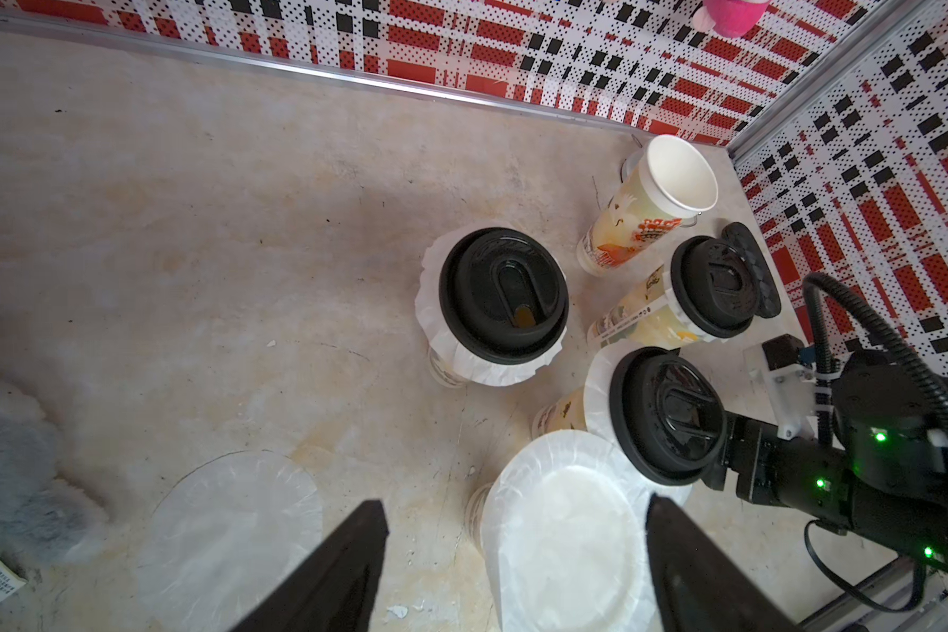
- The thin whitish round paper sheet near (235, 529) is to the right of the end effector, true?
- No
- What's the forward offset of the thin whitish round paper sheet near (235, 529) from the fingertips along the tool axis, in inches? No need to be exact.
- That'd be 5 in.
